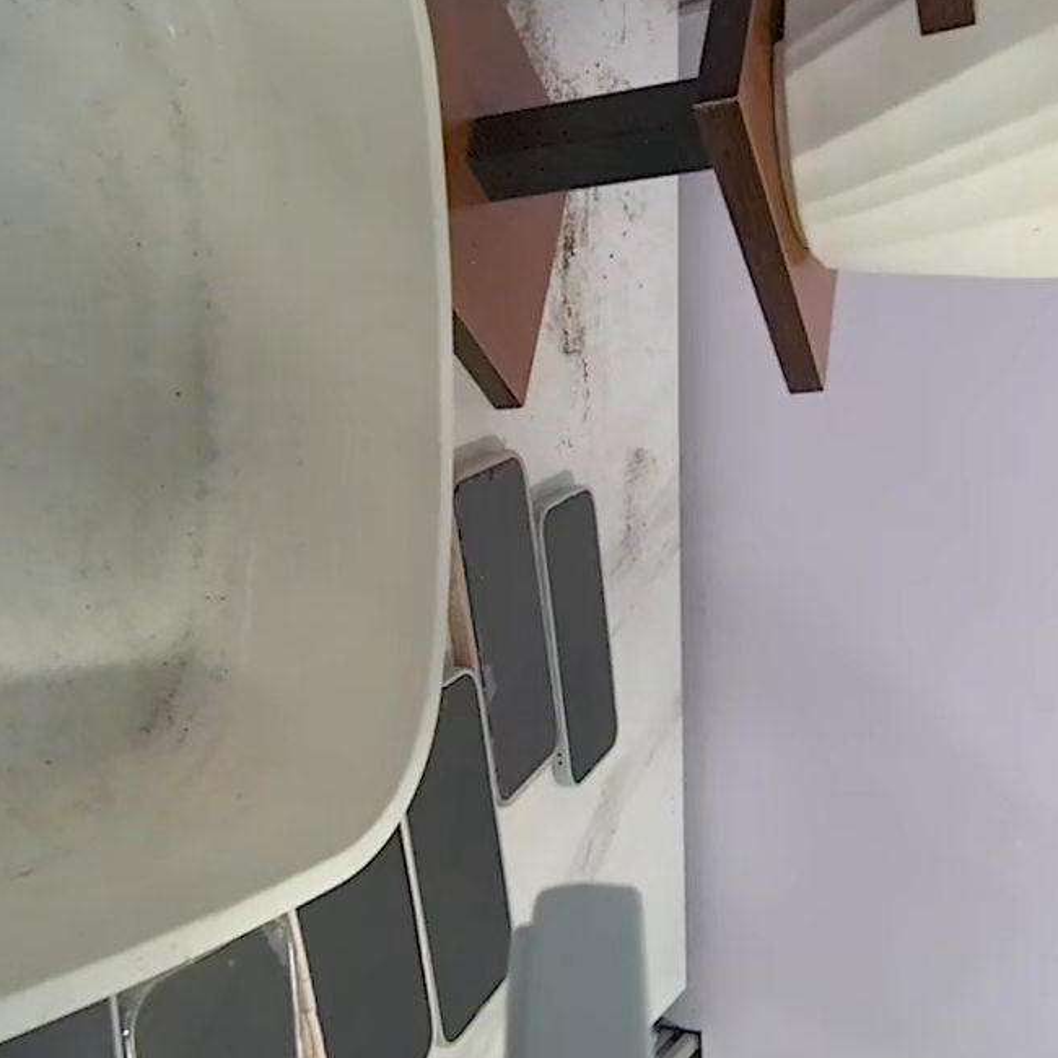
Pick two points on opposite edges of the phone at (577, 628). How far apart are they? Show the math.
Real span ≈ 15.3 cm
Edge pixels: (566, 492), (590, 772)
Span in the image = sqrt((590 - 566)^2 + (772 - 492)^2) = 281 px
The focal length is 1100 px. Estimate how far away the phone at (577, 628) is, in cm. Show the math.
Depth = focal length * real span / span in the image = 1100 * 15.3 / 281 = 59.9 cm
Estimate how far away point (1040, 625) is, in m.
0.733
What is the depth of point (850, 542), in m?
0.778
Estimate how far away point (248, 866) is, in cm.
28.8
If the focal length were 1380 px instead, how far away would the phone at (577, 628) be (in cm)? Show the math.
Depth = focal length * real span / span in the image = 1380 * 15.3 / 281 = 75.1 cm
